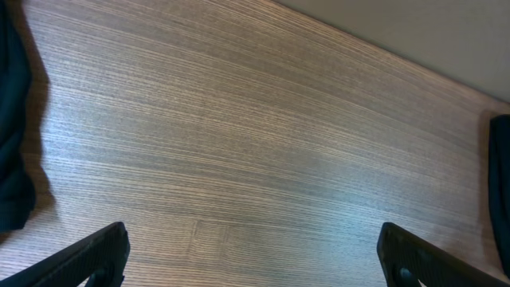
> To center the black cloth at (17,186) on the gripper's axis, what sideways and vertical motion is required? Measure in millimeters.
Left 199mm, down 54mm
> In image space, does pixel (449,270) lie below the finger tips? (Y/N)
Y
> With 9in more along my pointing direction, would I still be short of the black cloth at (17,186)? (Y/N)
N
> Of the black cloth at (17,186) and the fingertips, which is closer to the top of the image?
The black cloth at (17,186)
